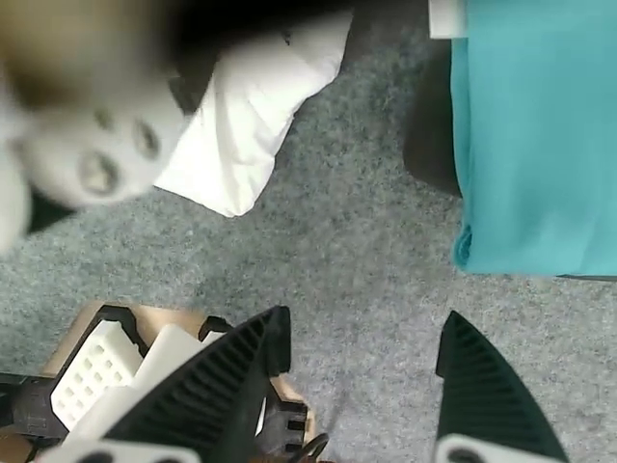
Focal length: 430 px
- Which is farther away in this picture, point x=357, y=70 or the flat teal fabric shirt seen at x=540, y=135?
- Point x=357, y=70.
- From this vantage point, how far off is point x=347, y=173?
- About 19.1 cm.
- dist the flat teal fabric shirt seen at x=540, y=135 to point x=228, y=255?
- About 14.0 cm.
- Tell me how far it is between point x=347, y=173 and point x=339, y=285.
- About 5.8 cm.
